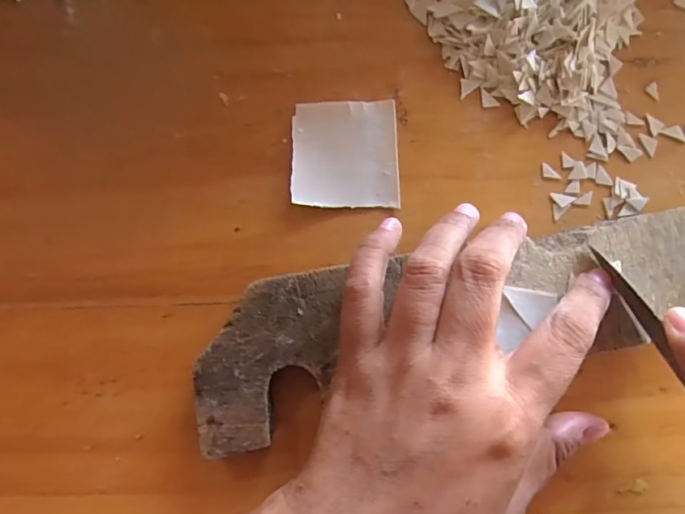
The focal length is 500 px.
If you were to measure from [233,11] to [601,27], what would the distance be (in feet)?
0.59

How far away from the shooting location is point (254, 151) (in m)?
0.24

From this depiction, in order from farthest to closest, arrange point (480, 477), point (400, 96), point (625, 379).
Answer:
1. point (400, 96)
2. point (625, 379)
3. point (480, 477)

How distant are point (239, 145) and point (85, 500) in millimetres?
170

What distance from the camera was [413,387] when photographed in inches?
6.64

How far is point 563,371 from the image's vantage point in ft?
0.55

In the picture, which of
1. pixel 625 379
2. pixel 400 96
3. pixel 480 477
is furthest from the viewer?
pixel 400 96

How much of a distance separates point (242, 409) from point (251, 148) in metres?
0.12

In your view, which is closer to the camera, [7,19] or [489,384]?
[489,384]

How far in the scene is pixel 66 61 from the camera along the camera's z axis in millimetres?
255

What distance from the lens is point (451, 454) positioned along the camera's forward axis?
160mm

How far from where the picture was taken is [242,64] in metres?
0.25

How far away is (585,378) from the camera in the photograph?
0.709ft

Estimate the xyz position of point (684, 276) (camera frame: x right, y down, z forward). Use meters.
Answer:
(0.146, 0.008, 0.203)

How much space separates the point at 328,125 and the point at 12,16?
0.17 metres

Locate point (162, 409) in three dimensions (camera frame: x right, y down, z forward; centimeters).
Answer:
(-7.9, 6.7, 22.6)

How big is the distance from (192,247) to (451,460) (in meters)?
0.15

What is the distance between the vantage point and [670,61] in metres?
0.23

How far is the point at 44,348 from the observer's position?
0.771 feet

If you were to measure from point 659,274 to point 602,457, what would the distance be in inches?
3.26

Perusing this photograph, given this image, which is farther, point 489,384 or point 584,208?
point 584,208

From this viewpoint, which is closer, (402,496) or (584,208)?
(402,496)

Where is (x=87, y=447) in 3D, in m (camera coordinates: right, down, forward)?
(-0.110, 0.083, 0.225)
